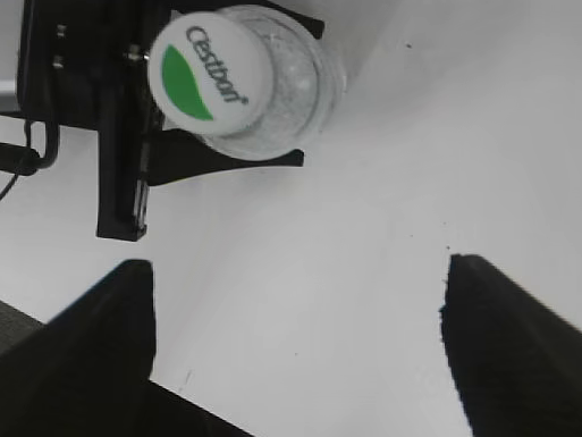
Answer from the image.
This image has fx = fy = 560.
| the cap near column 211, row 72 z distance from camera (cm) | 14.1 |
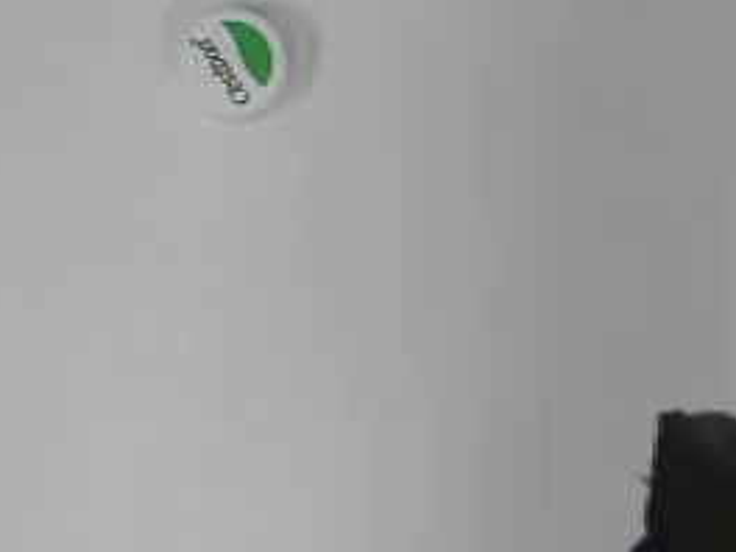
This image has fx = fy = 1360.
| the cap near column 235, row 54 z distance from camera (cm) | 36.9 |
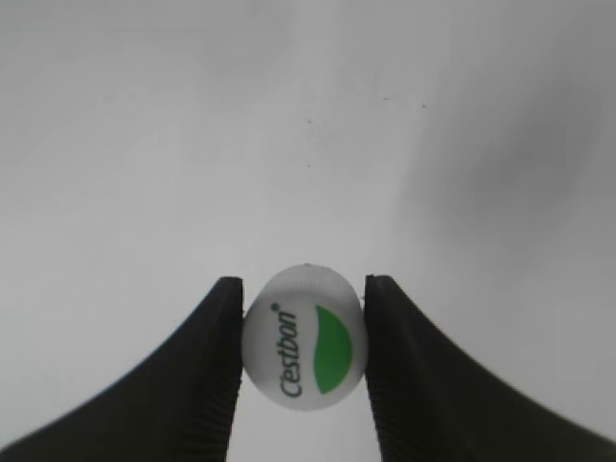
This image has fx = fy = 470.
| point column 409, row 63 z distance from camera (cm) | 15.8 |
